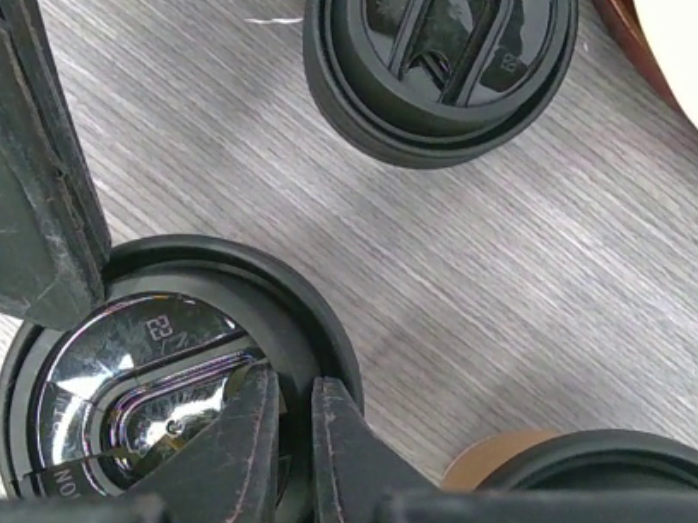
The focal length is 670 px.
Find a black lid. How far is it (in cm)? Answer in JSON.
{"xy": [443, 19], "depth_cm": 20.5}
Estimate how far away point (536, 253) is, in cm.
24.5
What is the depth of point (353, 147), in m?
0.248
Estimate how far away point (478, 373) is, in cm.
24.5
